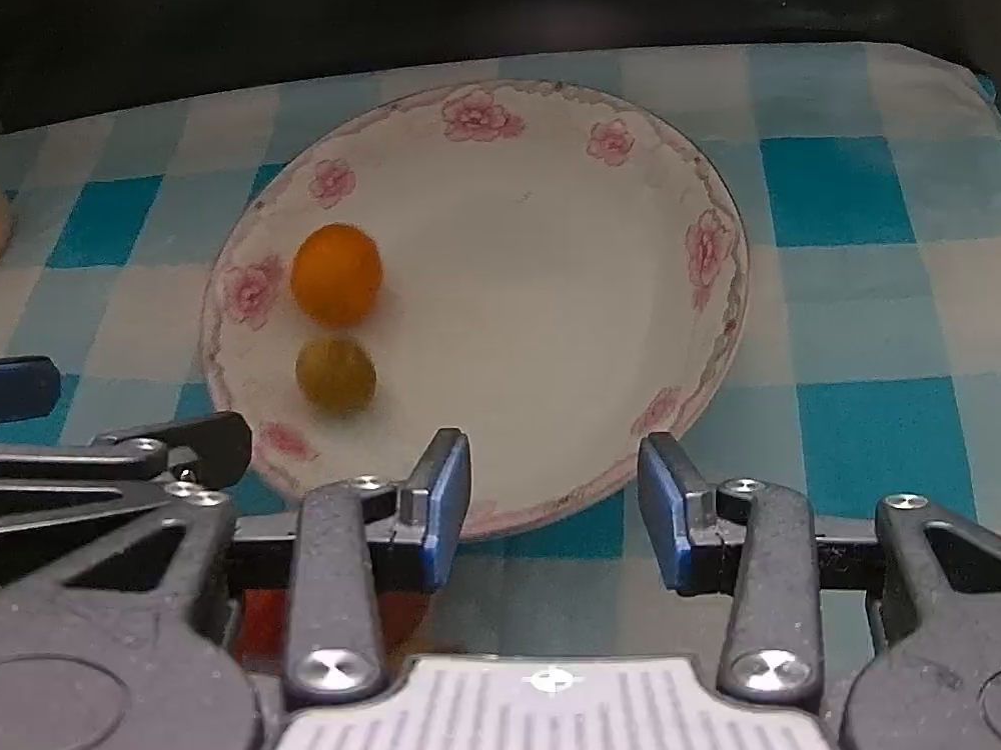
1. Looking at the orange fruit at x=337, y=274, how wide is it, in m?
0.032 meters
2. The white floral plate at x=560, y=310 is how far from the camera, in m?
0.256 meters
